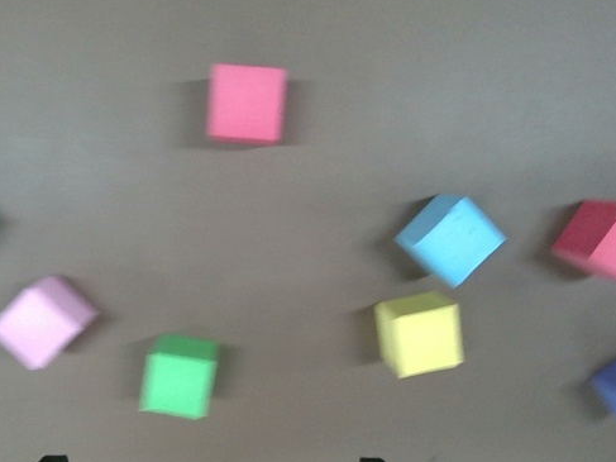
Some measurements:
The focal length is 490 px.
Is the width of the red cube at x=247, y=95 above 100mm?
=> no
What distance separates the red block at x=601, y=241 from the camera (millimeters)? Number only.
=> 451
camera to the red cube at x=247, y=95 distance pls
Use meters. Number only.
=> 0.418
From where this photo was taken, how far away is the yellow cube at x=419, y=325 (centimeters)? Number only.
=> 47.4
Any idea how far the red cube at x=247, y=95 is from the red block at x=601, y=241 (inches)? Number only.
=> 13.8
